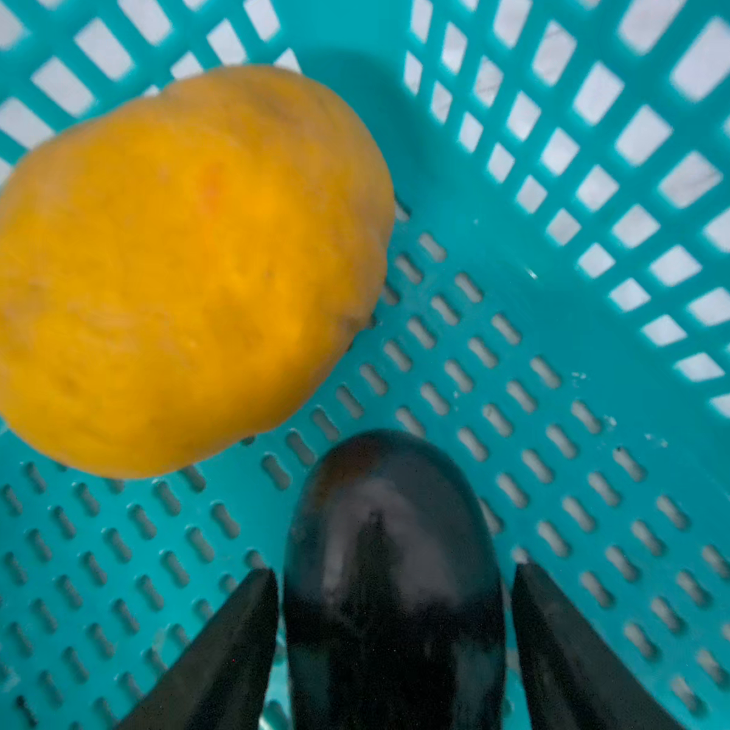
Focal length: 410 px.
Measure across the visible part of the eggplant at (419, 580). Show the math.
Physical size ≈ 4.3 cm
Opposite edges: (283, 580), (500, 580)
Apparent size = 500 - 283 = 217 px
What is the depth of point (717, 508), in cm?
10.4
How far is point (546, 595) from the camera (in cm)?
8.0
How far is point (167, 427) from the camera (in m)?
0.07
